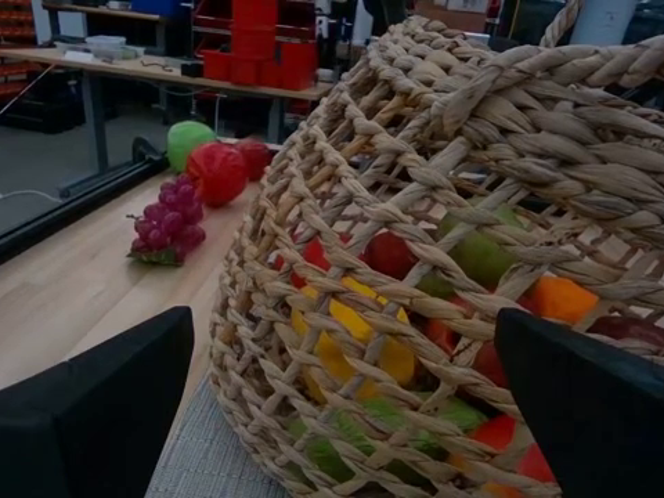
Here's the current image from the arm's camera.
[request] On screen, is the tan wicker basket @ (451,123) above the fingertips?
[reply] Yes.
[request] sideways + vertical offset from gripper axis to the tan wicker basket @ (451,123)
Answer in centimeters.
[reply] Move the gripper 3.4 cm to the right and 4.5 cm up.
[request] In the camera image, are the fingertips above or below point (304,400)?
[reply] The fingertips appear above point (304,400) in the camera image.
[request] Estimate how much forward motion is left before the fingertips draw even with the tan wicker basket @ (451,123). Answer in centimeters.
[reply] Approximately 5.2 cm.
